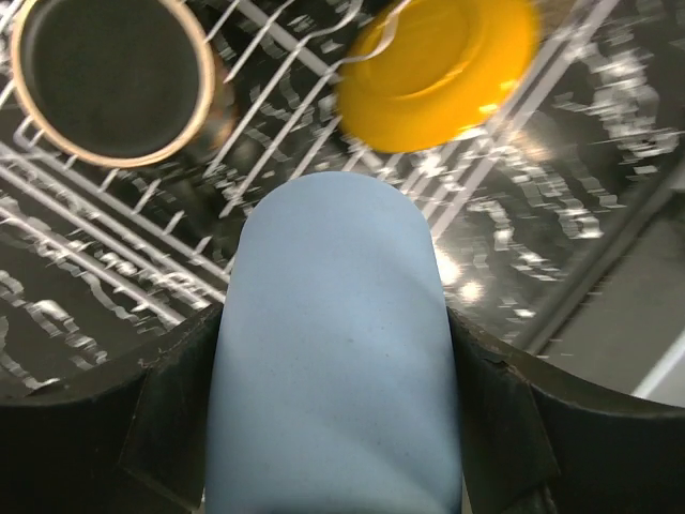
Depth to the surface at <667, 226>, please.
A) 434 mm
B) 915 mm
A)

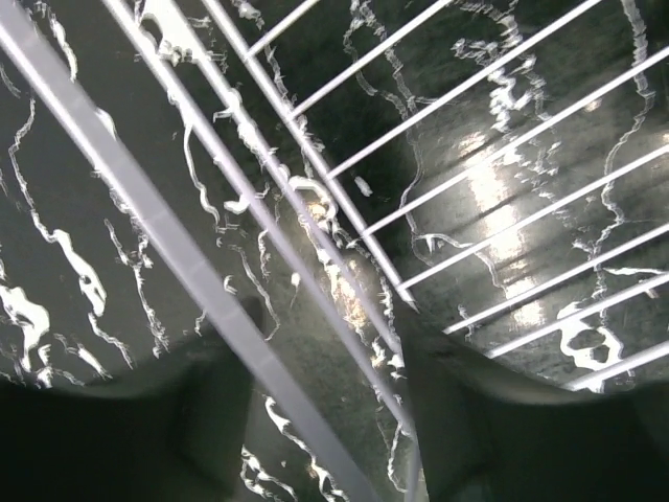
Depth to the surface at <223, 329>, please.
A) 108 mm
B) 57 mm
A)

